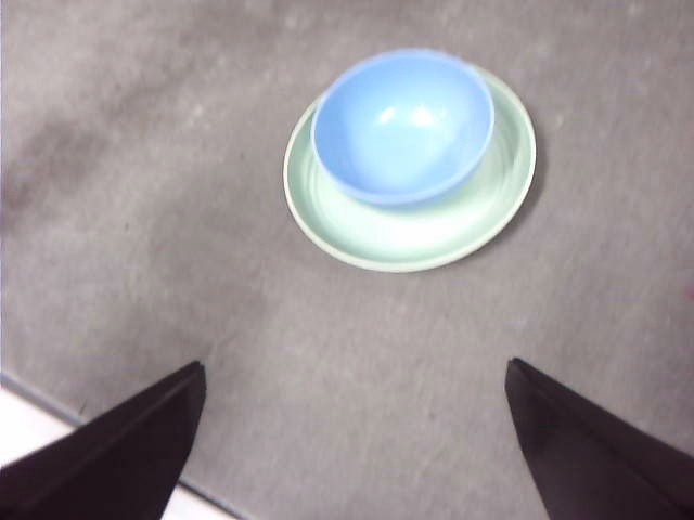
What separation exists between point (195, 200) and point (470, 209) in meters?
0.24

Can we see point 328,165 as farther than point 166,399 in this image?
Yes

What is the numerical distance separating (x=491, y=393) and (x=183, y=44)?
0.48 metres

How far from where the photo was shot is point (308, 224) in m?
0.39

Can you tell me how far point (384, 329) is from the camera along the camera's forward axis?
361 millimetres

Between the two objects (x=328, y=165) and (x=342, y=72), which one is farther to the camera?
(x=342, y=72)

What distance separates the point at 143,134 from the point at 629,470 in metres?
0.51

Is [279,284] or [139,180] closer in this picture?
[279,284]

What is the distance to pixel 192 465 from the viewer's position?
346mm

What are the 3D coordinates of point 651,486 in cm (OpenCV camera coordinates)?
(4.3, 3.3, 7.1)

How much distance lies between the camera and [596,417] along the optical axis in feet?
0.30

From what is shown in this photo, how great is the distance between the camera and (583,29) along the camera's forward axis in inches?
17.41

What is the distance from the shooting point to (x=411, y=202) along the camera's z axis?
370 millimetres

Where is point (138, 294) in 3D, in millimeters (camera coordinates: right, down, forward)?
(-184, 30, 415)

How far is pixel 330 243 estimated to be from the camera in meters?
0.38

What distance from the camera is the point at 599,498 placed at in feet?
0.28

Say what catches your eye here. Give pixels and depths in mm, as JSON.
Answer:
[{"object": "pale strip", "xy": [33, 416], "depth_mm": 387}]

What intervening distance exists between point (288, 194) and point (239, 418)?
0.18 meters
